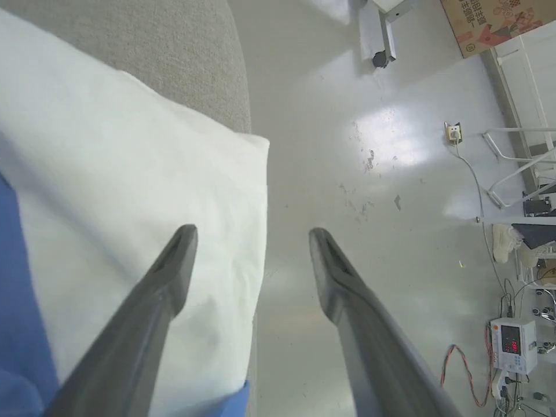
the spot at pixel (524, 46) depth from viewpoint (m):
2.35
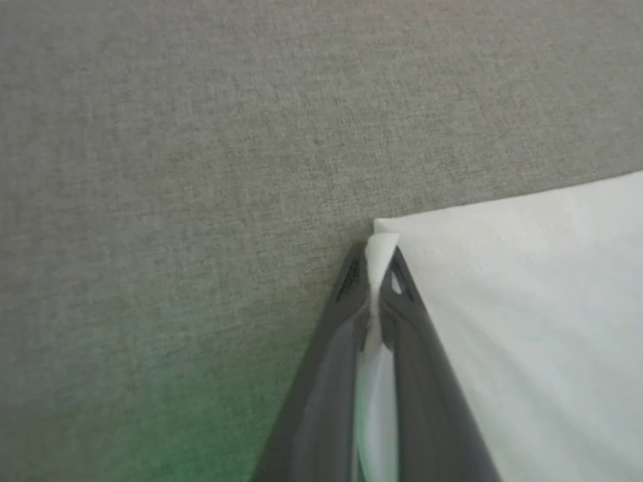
the garment at (605, 301) depth from viewpoint (m):
0.10
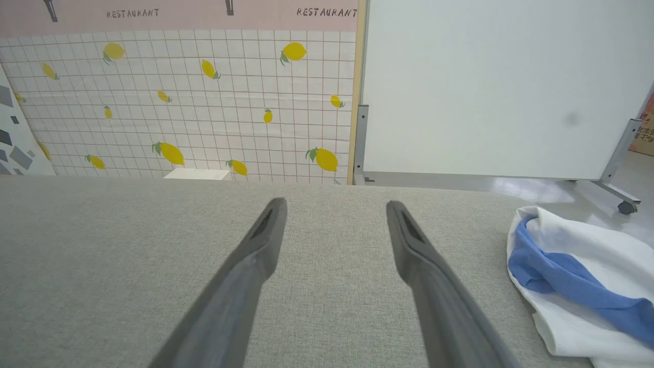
the garment at (583, 285) depth from viewpoint (m):
0.21
